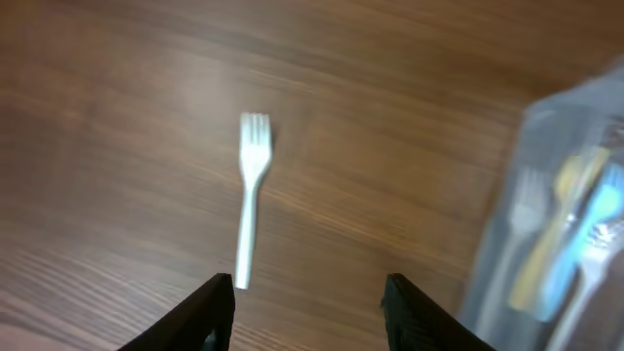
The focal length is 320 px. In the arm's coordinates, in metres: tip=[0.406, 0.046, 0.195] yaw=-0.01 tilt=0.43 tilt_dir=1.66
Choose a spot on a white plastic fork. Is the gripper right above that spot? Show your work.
White plastic fork: at (254, 121)
Where the gripper would land: (322, 205)
Gap right in the image: about -0.064 m
Gap up in the image: about 0.079 m
Image right, in the arm's axes = (cos(yaw), sin(yaw)) = (cos(-0.01), sin(-0.01)) = (1.000, -0.010)
Image up, in the arm's axes = (-sin(yaw), cos(yaw)) = (0.010, 1.000)
Move = gap right * image right + gap up * image up = -0.064 * (1.000, -0.010) + 0.079 * (0.010, 1.000) = (-0.063, 0.080) m
Target = tip + move = (0.406, 0.046) + (-0.063, 0.080) = (0.343, 0.126) m
Length of the move = sqrt((-0.063)^2 + 0.080^2) = 0.102 m
Lined up (within 0.02 m)? 0.102 >= 0.02, so no
